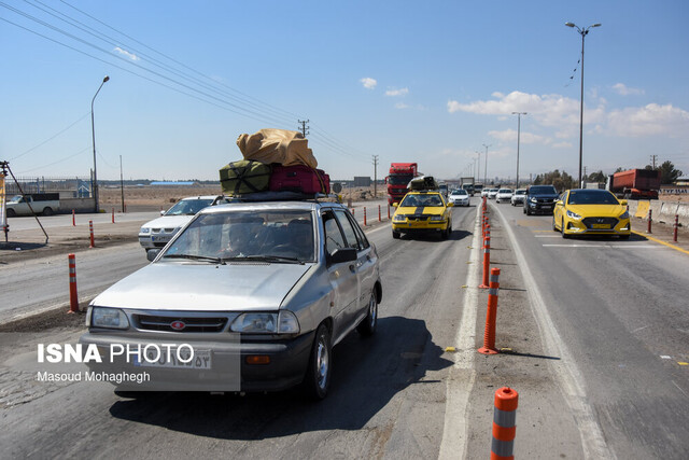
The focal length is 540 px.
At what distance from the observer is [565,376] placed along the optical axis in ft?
16.8

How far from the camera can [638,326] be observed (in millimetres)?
6941

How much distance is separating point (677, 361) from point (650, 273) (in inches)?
252

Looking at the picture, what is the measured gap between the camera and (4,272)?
12.5 meters

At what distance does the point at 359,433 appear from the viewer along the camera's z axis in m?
3.86

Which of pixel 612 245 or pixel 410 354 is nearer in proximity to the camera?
pixel 410 354

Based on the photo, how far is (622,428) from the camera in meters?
3.99

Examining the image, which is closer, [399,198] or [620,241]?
[620,241]

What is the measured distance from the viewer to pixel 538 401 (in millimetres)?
4492

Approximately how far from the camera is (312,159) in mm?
7129

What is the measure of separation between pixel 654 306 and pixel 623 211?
1062 cm

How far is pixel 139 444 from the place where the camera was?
366cm

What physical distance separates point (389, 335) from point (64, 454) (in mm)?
3891

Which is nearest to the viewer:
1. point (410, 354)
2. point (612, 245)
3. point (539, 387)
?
point (539, 387)

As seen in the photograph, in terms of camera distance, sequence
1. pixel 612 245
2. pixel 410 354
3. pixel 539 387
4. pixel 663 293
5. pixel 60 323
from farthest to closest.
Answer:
1. pixel 612 245
2. pixel 663 293
3. pixel 60 323
4. pixel 410 354
5. pixel 539 387

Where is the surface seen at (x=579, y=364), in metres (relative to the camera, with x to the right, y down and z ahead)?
(2.38, 1.36, 5.46)

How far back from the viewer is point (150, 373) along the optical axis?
12.6 feet

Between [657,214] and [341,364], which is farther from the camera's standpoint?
[657,214]

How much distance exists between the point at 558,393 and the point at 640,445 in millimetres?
962

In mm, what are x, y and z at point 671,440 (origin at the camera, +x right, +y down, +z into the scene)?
(2298, 1477, 3791)

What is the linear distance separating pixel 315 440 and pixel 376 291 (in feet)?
10.4

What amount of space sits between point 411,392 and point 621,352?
8.86 ft

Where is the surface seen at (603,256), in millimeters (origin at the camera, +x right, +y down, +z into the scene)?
(6621, 688, 13781)
